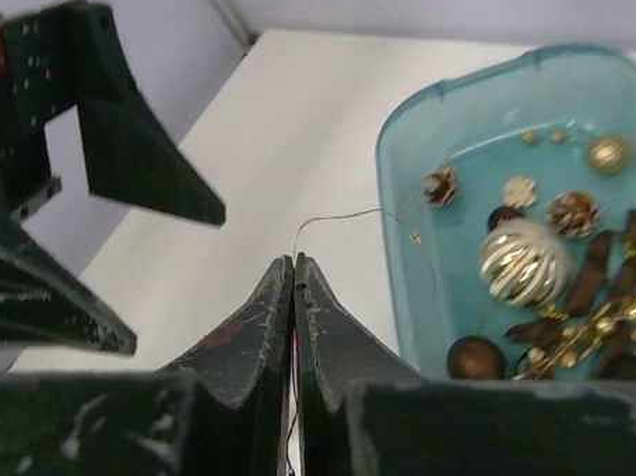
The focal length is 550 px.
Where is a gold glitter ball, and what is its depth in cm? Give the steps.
Pixel: (608, 151)
Endpoints: (595, 139), (624, 169)
Span in pixels = sqrt((624 - 595)^2 + (169 - 139)^2) = 42 px
Actual span ≈ 3.8 cm
Depth = focal length * actual span / span in pixels = 550 * 3.8 / 42 = 49.8 cm
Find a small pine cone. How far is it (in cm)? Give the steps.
Pixel: (575, 211)
Endpoints: (574, 191), (574, 238)
Span in pixels = 238 - 191 = 47 px
Actual span ≈ 4.2 cm
Depth = focal length * actual span / span in pixels = 550 * 4.2 / 47 = 49.1 cm
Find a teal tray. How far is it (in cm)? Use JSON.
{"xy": [466, 123], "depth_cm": 59.1}
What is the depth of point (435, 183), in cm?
56.5
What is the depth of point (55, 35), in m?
0.245
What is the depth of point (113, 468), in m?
0.030
